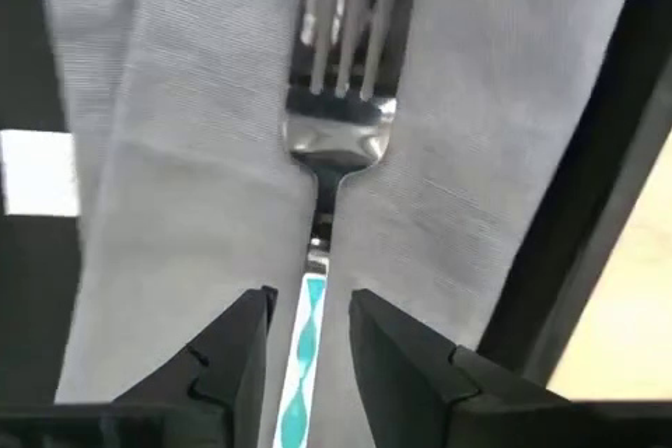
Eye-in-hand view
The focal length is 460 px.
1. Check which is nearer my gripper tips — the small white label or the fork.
The fork
